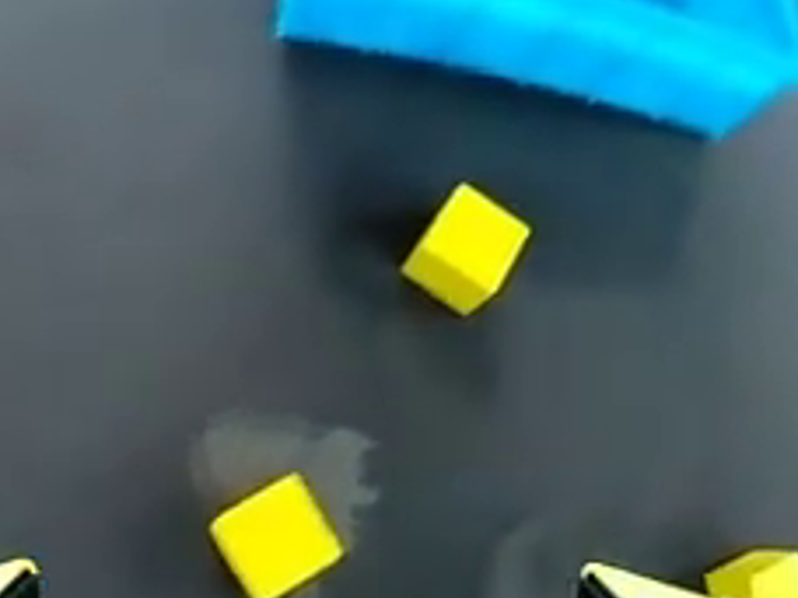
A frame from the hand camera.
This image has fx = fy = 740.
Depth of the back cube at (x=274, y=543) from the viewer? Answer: 8.6 inches
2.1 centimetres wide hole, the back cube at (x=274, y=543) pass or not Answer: nope
